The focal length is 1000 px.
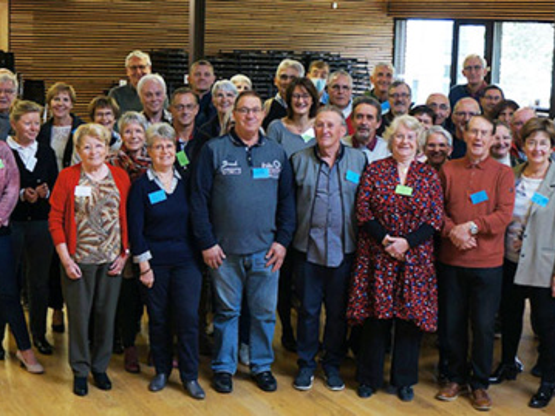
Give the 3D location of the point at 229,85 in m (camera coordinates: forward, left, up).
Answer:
(6.44, 0.31, 0.78)

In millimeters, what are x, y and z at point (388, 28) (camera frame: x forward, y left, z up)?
(16555, -1842, 2967)

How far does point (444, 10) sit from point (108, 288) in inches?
439

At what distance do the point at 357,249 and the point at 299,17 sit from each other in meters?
11.2

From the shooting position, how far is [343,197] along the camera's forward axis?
523 centimetres

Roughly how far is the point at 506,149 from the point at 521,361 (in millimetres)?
1396

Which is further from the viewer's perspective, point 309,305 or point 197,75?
point 197,75

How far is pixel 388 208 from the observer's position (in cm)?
503

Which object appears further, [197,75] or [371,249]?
[197,75]

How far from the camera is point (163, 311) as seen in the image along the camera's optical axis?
530cm

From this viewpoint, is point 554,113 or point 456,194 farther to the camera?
point 554,113

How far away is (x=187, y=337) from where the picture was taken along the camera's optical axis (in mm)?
5324

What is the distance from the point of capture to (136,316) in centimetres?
578

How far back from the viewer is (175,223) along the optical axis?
5150 mm

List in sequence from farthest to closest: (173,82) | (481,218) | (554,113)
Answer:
(173,82) → (554,113) → (481,218)

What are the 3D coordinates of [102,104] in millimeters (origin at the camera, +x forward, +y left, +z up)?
(6012, 1038, 616)

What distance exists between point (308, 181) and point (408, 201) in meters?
0.57

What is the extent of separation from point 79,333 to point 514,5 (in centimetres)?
1036

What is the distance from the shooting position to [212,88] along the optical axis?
6722 mm

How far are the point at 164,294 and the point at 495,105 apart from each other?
308 centimetres

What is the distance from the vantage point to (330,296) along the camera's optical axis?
17.5ft

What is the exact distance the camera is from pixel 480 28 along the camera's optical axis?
15.2 m

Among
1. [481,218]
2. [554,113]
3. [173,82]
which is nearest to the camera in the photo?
[481,218]
